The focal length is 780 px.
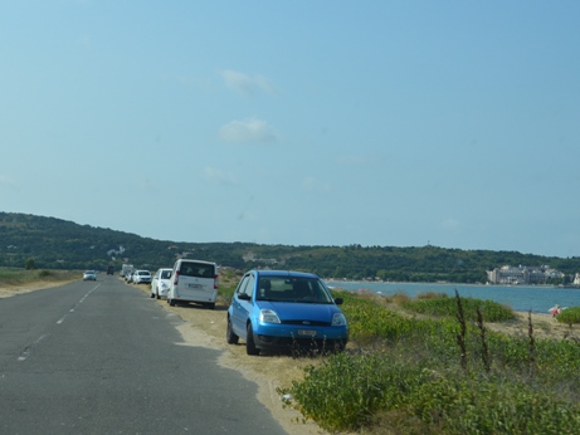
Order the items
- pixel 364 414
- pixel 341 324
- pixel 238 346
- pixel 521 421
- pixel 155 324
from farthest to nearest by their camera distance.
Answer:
pixel 155 324 > pixel 238 346 > pixel 341 324 > pixel 364 414 > pixel 521 421

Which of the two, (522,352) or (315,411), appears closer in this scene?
(315,411)

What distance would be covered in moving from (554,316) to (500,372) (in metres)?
28.9

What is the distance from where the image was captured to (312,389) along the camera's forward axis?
907 centimetres

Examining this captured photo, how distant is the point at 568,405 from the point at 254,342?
27.9 feet

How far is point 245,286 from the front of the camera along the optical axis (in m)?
16.9

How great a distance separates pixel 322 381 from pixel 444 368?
56.3 inches

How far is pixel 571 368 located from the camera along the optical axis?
10.1 m

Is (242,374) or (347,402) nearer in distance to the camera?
(347,402)

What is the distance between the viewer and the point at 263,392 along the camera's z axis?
36.1ft

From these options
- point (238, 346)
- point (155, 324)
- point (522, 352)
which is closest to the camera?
point (522, 352)

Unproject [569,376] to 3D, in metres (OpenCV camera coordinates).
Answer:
(3.42, 1.95, 9.49)

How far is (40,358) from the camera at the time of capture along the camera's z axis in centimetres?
1371

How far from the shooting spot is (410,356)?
35.1 ft

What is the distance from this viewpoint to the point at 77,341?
1707 centimetres

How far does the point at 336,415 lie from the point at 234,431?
1.13 meters

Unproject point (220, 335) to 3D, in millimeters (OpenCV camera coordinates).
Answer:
(-1790, 3045, 20070)

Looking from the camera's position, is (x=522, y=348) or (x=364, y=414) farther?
(x=522, y=348)

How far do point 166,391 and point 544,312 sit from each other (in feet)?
145

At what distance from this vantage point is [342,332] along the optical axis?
14379 mm

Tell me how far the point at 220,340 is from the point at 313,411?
9857 millimetres

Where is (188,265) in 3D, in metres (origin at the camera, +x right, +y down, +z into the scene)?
(-4.18, 1.99, 31.81)

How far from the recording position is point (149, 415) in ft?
29.2
